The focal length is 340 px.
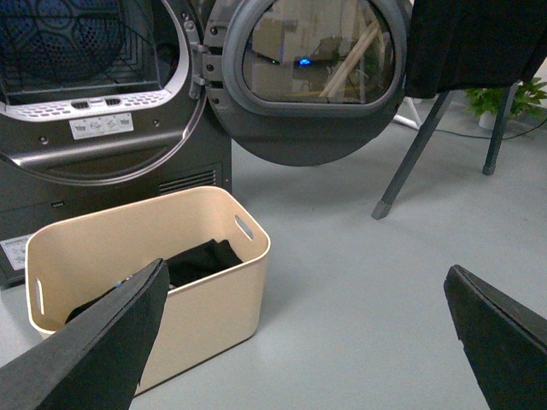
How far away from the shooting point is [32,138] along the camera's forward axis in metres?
0.690

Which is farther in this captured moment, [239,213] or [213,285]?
[239,213]

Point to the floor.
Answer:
[359,257]

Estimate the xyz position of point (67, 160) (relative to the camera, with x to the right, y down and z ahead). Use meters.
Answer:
(-0.446, -0.108, 0.732)

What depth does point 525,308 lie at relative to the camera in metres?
0.080

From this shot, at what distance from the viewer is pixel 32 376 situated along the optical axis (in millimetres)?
58

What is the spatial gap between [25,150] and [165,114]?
295 mm

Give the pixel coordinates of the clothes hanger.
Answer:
[414,149]

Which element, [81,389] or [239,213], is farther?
[239,213]

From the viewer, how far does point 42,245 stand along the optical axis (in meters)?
0.584

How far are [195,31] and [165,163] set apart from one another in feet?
1.007

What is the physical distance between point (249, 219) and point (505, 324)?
1.969 ft

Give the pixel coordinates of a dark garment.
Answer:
(201, 260)

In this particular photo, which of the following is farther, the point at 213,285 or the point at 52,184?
the point at 52,184

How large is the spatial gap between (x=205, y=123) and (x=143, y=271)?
79.5 centimetres

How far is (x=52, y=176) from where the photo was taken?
724mm

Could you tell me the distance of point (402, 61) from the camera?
880 millimetres

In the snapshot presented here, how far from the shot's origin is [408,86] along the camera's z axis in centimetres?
90.6

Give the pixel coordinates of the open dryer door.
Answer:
(308, 137)

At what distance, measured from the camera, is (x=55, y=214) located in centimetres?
74.9

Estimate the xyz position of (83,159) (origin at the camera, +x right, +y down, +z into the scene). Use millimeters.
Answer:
(-419, -112, 748)
